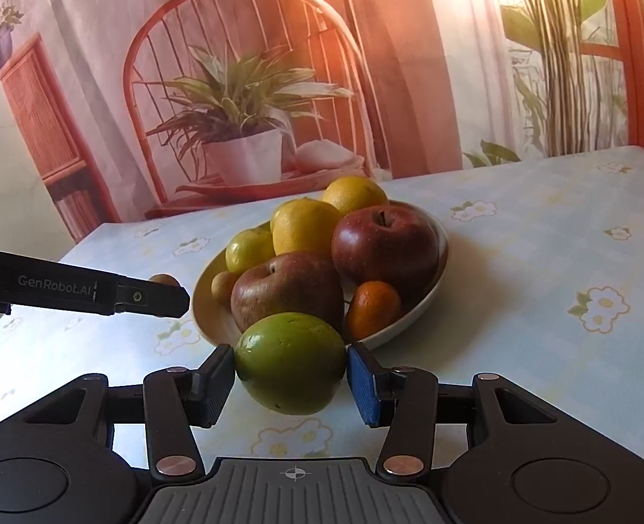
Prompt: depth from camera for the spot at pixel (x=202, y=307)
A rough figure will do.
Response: roughly 28 cm

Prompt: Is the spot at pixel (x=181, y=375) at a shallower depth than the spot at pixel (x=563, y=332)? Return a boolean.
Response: true

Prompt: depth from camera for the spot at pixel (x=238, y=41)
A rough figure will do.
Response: roughly 47 cm

